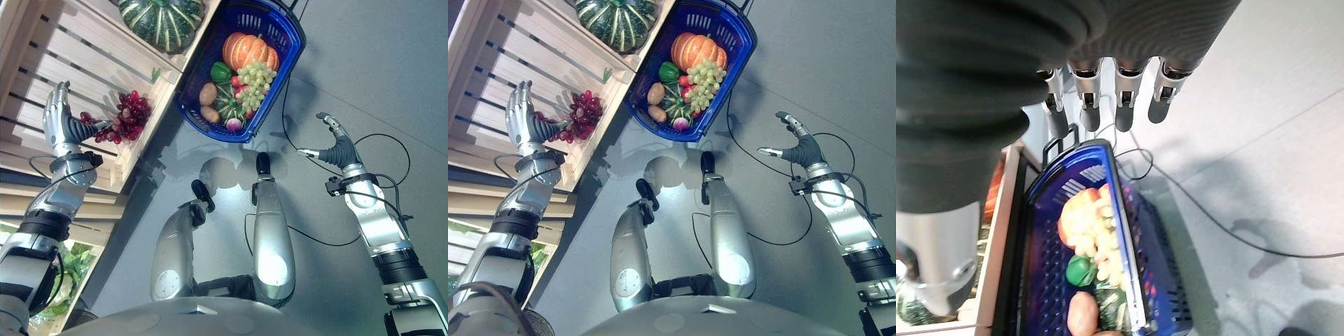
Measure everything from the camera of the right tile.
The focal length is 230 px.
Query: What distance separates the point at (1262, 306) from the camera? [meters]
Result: 0.517 meters
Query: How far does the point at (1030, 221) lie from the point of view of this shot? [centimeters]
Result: 58.3 centimeters
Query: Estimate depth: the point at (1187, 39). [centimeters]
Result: 8.7 centimeters
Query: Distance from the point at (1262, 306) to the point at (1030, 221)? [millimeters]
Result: 587 millimeters
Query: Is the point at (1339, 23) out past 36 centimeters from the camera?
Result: Yes
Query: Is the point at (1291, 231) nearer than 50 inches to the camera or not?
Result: Yes
